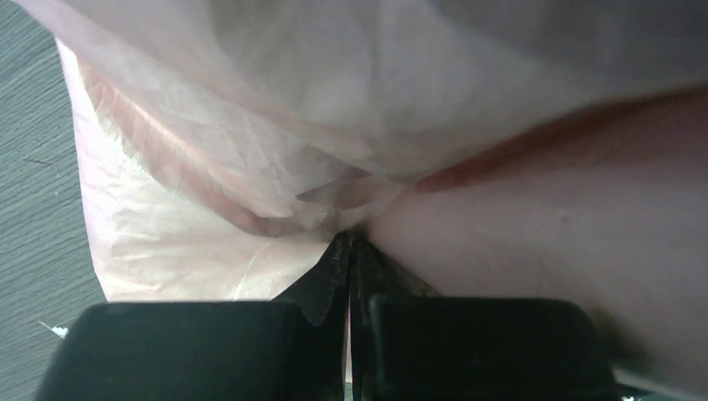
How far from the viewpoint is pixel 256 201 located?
0.475 feet

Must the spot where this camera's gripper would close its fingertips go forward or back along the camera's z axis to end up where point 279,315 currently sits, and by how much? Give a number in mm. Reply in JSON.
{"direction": "back", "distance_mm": 113}

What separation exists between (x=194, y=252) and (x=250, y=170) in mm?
45

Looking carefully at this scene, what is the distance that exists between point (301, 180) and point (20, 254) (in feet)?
0.56

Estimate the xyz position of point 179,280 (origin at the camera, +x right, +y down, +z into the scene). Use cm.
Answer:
(-7.5, 3.3, 15.5)

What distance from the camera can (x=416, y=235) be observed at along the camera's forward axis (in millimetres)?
133

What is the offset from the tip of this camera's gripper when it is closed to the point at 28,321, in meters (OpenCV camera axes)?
(-0.179, 0.048, 0.050)

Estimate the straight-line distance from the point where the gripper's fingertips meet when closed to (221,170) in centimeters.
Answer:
6.1

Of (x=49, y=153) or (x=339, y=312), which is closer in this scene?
(x=339, y=312)

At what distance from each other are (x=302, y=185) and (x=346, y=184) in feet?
0.06

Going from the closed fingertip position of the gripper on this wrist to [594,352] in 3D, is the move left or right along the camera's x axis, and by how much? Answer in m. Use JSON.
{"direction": "right", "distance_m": 0.024}

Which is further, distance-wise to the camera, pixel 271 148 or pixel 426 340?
pixel 271 148

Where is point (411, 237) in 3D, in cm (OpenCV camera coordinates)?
(2.1, 1.3, 13.4)

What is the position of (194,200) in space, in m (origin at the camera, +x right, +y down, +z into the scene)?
(-0.067, -0.001, 0.152)

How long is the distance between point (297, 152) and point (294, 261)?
0.04m

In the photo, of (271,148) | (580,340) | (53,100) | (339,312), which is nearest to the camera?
(580,340)

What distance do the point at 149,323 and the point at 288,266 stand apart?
0.12 m

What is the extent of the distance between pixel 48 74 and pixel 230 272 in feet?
0.43

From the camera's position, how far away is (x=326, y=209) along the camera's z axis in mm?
140

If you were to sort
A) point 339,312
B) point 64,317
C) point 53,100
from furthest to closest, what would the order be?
point 64,317
point 53,100
point 339,312

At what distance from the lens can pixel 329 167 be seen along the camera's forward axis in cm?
13.7

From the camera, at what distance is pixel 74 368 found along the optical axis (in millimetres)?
31

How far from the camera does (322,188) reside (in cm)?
13.8

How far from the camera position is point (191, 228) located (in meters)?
0.15

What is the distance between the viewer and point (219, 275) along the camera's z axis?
0.501ft

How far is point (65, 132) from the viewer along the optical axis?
0.568 feet
